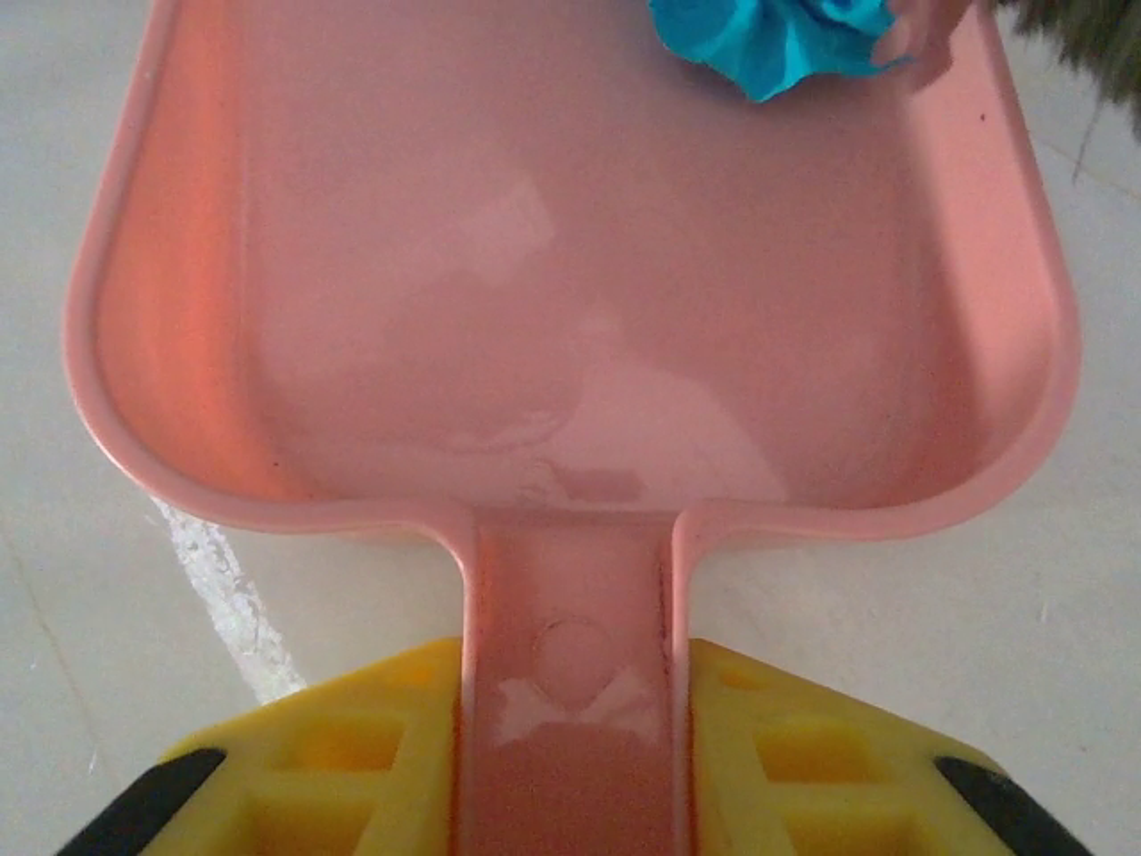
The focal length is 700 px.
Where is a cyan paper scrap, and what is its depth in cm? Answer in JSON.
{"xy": [776, 36], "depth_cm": 12.1}
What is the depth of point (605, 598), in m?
0.081
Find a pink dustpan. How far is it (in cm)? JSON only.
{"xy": [571, 302], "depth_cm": 12.7}
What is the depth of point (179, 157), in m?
0.116
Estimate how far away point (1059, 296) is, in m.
0.100
